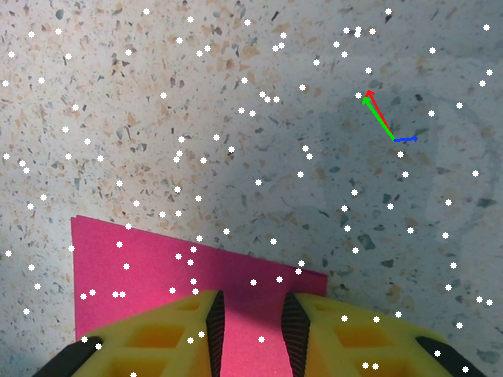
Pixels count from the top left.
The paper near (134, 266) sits 4.7 centimetres from the gripper's fingertips.
